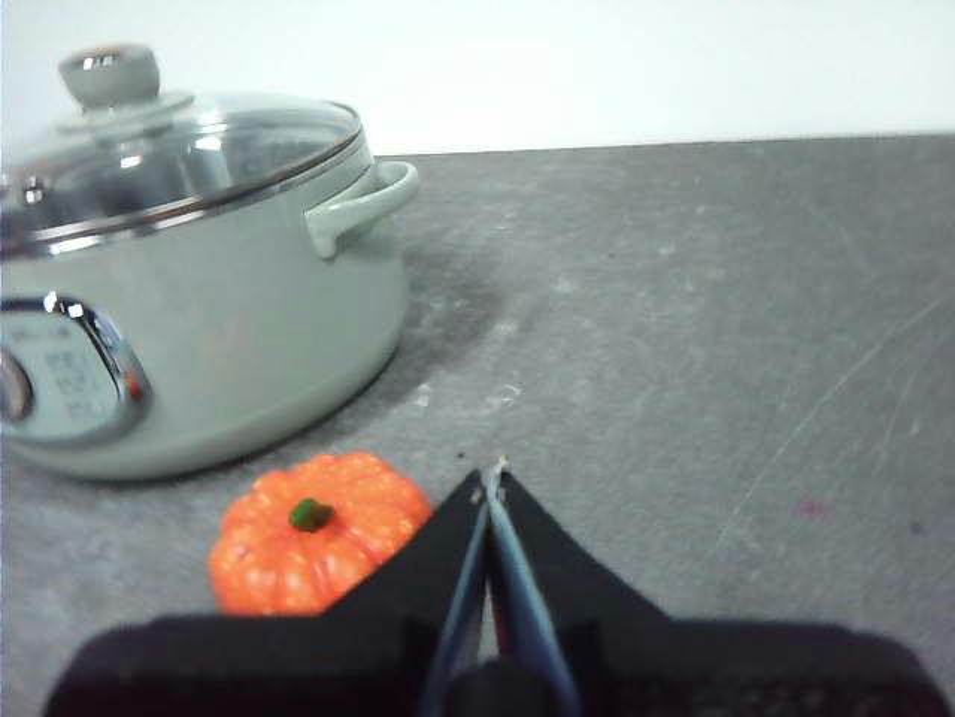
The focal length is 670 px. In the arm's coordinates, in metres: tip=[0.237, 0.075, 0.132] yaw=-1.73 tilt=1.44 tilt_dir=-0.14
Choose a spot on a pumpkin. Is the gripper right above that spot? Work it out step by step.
Pumpkin: pixel (317, 523)
Going straight down, the gripper lands: below the picture
Gap right in the picture ≈ -0.068 m
Gap up in the picture ≈ 0.072 m
Picture right, in the arm's axes = (cos(yaw), sin(yaw)) = (cos(-1.73), sin(-1.73)) = (-0.159, -0.987)
Picture up, in the arm's axes = (-sin(yaw), cos(yaw)) = (0.987, -0.159)
Move = gap right · picture right + gap up · picture up = -0.068 · (-0.159, -0.987) + 0.072 · (0.987, -0.159) = (0.082, 0.056) m
New position = tip + move = (0.237, 0.075) + (0.082, 0.056) = (0.319, 0.131) m
Distance to move = √(0.082² + 0.056²) = 0.099 m
Lined up (within 0.02 m)? 0.099 ≥ 0.02, so no
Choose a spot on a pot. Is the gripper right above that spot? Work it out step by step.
Pot: pixel (203, 272)
Going straight down, the gripper lands: below the picture
Gap right in the picture ≈ -0.125 m
Gap up in the picture ≈ 0.168 m
Picture right, in the arm's axes = (cos(yaw), sin(yaw)) = (cos(-1.73), sin(-1.73)) = (-0.159, -0.987)
Picture up, in the arm's axes = (-sin(yaw), cos(yaw)) = (0.987, -0.159)
Move = gap right · picture right + gap up · picture up = -0.125 · (-0.159, -0.987) + 0.168 · (0.987, -0.159) = (0.186, 0.097) m
New position = tip + move = (0.237, 0.075) + (0.186, 0.097) = (0.423, 0.172) m
Distance to move = √(0.186² + 0.097²) = 0.210 m
Lined up (within 0.02 m)? 0.210 ≥ 0.02, so no
